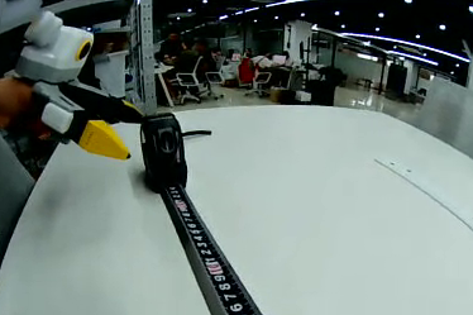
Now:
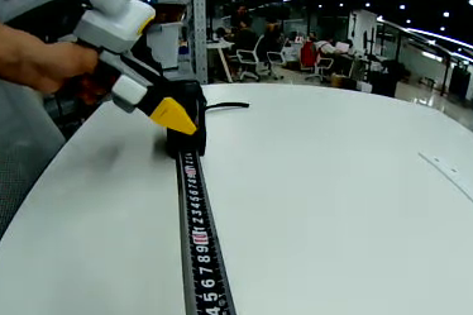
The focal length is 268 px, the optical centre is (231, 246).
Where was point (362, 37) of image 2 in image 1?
[298, 47]
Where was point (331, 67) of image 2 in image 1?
[270, 81]
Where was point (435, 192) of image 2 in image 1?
[396, 194]
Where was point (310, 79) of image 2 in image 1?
[249, 94]
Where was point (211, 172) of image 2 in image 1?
[198, 203]
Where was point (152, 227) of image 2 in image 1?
[158, 261]
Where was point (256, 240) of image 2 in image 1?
[259, 261]
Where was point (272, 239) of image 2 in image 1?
[272, 258]
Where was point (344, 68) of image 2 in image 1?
[282, 80]
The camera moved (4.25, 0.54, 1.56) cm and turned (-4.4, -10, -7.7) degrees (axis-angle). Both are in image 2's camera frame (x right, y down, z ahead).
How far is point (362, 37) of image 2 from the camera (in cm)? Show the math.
Same point in image 1: (298, 47)
Lens distortion: too large to triangulate
Depth by eye ≈ 374.2 cm
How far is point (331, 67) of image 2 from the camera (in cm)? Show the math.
Same point in image 1: (270, 81)
Lens distortion: too large to triangulate
Depth by eye ≈ 399.2 cm
